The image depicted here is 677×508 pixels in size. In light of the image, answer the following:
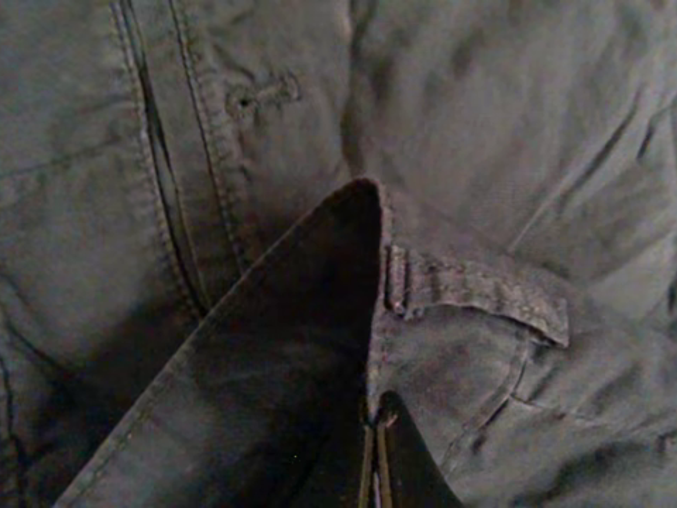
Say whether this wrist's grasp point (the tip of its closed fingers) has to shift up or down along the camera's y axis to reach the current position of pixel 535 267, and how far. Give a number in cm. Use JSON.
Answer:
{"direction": "up", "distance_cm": 2.9}

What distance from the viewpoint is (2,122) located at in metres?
0.14

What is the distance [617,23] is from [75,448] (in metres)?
0.23

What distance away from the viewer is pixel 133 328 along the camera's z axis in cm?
13.9

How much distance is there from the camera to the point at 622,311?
154 mm

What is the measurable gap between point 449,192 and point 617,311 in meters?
0.07

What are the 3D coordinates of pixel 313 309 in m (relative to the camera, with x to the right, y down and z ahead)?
(-0.006, 0.015, 0.127)

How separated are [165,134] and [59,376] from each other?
76 mm

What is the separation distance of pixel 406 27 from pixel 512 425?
0.13 metres

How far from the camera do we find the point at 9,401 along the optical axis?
0.446ft

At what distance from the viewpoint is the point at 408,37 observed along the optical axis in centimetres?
14.8

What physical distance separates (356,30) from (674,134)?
0.401ft

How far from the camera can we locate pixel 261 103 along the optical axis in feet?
0.47

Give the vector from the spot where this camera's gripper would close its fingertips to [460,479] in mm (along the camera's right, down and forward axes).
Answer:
(31, 38, 47)

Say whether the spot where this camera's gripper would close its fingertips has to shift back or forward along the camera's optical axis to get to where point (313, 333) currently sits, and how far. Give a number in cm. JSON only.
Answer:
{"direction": "forward", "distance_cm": 3.2}

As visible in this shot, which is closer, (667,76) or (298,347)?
(298,347)

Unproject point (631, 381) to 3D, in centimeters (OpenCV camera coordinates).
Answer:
(9.7, 4.3, 14.3)

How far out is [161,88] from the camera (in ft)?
0.46

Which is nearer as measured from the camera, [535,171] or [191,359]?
[191,359]

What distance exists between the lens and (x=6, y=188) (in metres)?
0.14

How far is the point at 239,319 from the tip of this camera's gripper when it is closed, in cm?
4.9

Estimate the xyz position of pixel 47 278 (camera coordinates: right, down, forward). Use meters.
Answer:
(-0.082, 0.007, 0.137)

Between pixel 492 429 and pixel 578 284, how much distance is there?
0.06 meters

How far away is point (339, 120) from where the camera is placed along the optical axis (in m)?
0.15

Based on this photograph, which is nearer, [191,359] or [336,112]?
[191,359]
